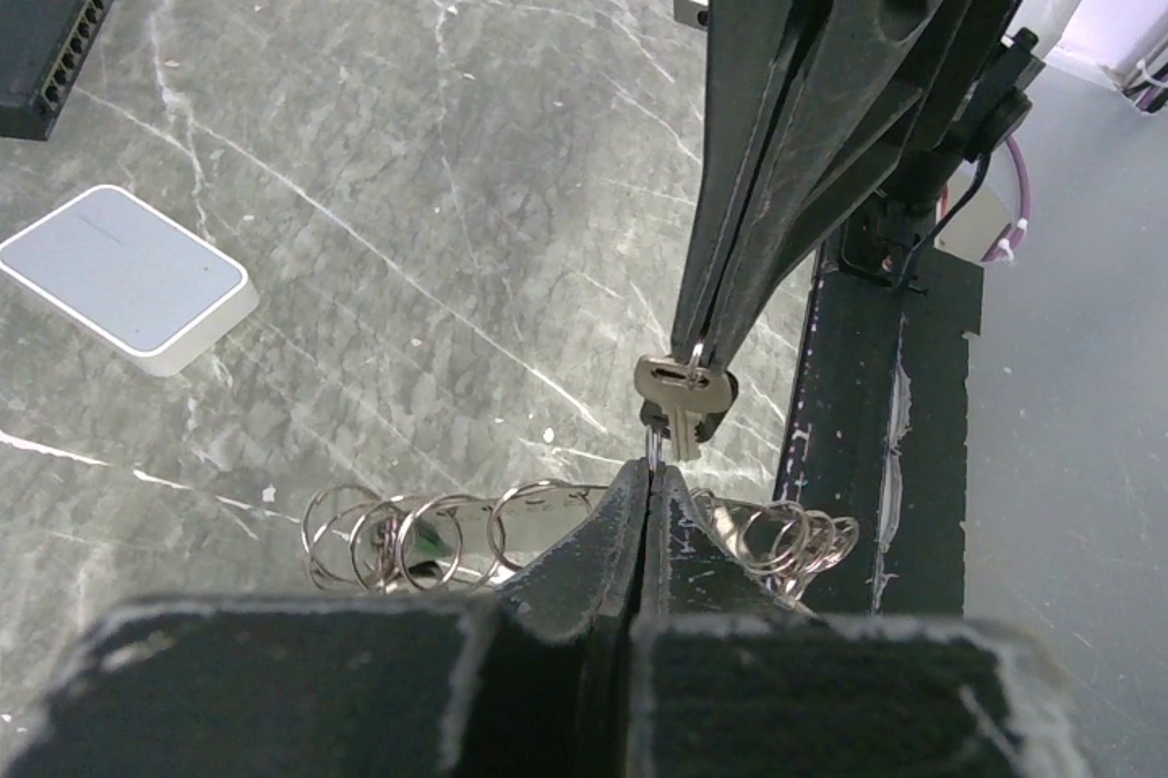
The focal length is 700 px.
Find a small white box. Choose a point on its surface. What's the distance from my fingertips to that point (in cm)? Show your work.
Where the fingertips would meet: pixel (655, 476), depth ≈ 14.9 cm
Small white box: pixel (125, 271), depth ≈ 36.0 cm
Forward = object depth − fingertip depth = 36.0 − 14.9 = 21.1 cm
Right of the fingertips ≈ -28.4 cm
Down from the fingertips ≈ -8.1 cm
Distance = √(forward² + right² + down²) = √(21.1² + (-28.4)² + (-8.1)²) = 36.3 cm
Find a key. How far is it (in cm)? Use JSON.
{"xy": [688, 396], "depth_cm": 15.4}
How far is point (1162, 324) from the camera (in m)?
0.548
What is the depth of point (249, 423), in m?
0.360
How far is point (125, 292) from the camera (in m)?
0.355
